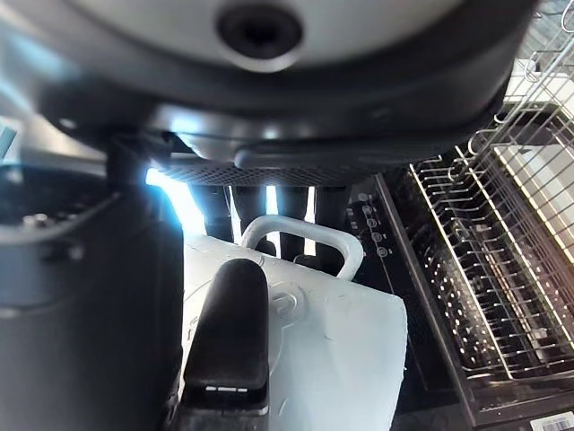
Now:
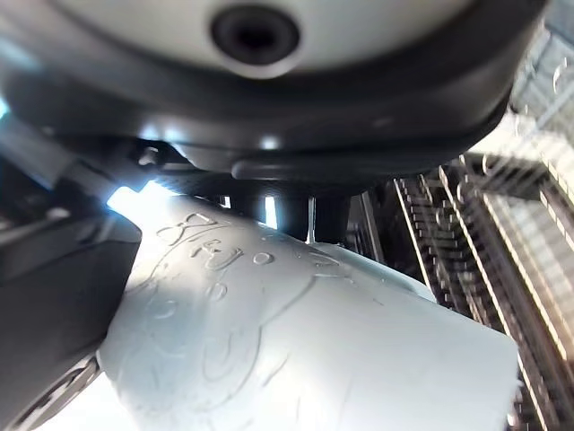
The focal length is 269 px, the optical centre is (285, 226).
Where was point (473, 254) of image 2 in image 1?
[490, 204]
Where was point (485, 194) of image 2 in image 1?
[497, 147]
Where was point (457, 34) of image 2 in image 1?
on the gripper
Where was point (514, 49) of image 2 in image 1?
on the gripper
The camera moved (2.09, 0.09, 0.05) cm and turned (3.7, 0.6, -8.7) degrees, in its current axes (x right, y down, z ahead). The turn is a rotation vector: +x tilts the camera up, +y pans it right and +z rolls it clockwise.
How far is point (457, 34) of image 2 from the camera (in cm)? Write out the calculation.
Match in image 1: it moves with the camera, so can't triangulate
Depth by eye ≈ 4.1 cm
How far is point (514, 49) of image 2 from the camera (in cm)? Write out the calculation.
Match in image 1: it moves with the camera, so can't triangulate
Depth by eye ≈ 4.3 cm
